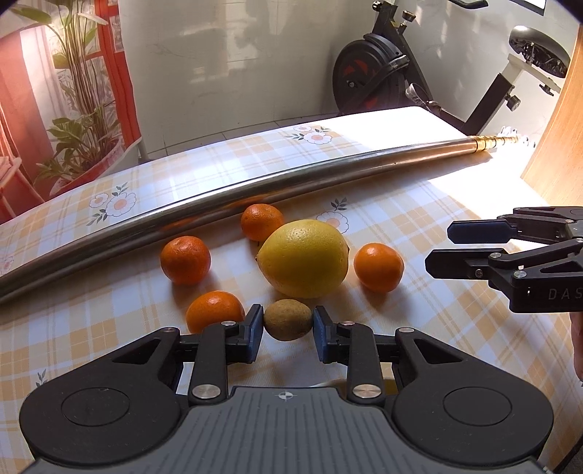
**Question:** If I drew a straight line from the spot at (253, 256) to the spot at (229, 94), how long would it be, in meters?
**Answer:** Roughly 1.216 meters.

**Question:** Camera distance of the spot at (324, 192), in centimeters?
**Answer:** Roughly 27.9 centimeters.

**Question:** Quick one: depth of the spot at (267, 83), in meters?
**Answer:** Roughly 1.195 meters.

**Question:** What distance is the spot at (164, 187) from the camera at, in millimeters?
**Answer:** Roughly 279 millimeters.

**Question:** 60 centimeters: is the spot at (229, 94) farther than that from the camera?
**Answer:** Yes.

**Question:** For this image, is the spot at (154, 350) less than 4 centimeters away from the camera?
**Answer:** No.

